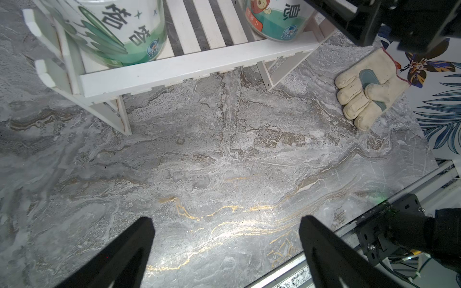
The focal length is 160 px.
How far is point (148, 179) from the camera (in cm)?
26.1
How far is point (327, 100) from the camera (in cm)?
38.8
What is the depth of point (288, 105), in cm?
35.7
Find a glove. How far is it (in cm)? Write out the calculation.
Location: (370, 84)
Opposite edges: (353, 66), (385, 110)
Span in pixels = √((385 − 353)² + (110 − 66)²) = 54 px
Physical span ≈ 13.4 cm
Depth = focal length × physical span / span in pixels = 160 × 13.4 / 54 = 39.7 cm
